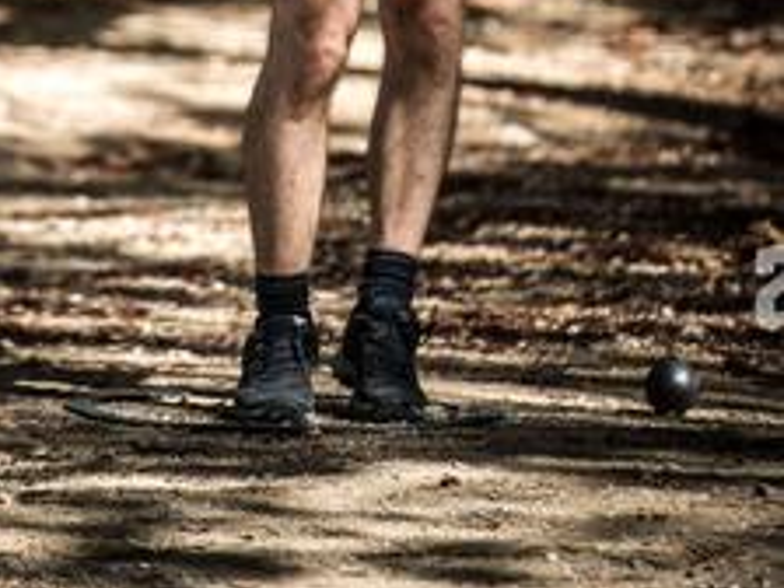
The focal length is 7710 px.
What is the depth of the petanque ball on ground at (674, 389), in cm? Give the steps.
Endpoints: (671, 356), (671, 416)
Actual size ≈ 9.8 cm
Size in the image = 416 − 356 = 60 px
Depth = focal length × actual size / size in the image = 7710 × 9.8 / 60 = 1259.3 cm
